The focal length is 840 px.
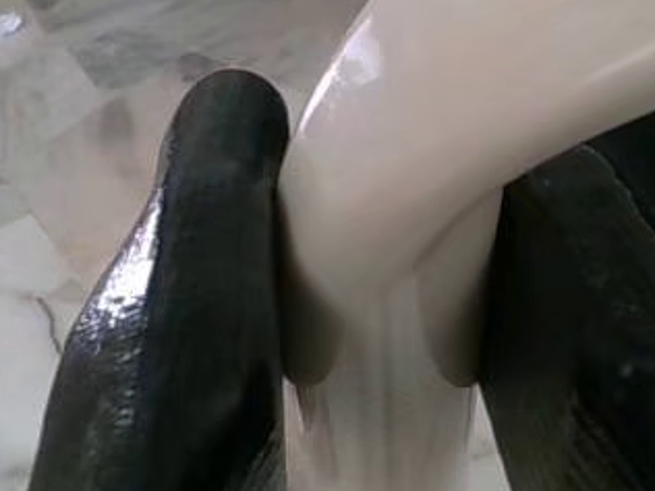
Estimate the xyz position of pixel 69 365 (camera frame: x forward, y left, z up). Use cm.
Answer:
(6.6, 2.0, -0.9)

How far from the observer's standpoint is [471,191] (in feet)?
0.206

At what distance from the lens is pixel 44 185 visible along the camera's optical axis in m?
1.303

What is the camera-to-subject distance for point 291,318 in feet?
0.251

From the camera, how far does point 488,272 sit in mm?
76

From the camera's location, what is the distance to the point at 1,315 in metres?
1.127

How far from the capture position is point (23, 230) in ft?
4.062

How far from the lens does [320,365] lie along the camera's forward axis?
0.080 meters

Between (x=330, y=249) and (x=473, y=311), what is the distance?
1.7cm

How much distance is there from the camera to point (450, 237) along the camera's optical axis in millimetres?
67

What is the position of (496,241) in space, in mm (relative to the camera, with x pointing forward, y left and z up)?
(76, -15, 1)

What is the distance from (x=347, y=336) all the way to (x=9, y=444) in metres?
1.010

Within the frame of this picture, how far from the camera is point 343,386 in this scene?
83mm

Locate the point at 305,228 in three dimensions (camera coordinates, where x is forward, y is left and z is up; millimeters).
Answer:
(69, 2, 1)
